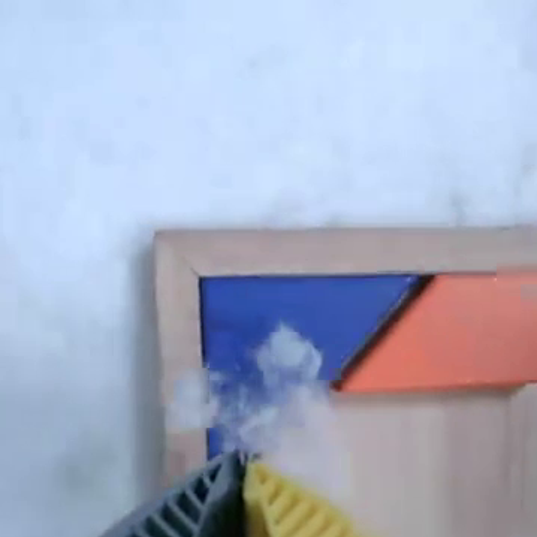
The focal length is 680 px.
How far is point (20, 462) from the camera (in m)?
0.138
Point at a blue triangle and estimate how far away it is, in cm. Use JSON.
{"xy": [296, 302], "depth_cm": 14.0}
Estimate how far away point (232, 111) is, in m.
0.144
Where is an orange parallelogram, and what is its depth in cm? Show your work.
Position in the image: (483, 331)
Edge pixels: (484, 273), (488, 390)
Span in pixels = √((488 − 484)² + (390 − 273)²) = 117 px
Actual span ≈ 2.5 cm
Depth = focal length × actual span / span in pixels = 680 × 2.5 / 117 = 14.5 cm
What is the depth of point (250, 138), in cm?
14.4
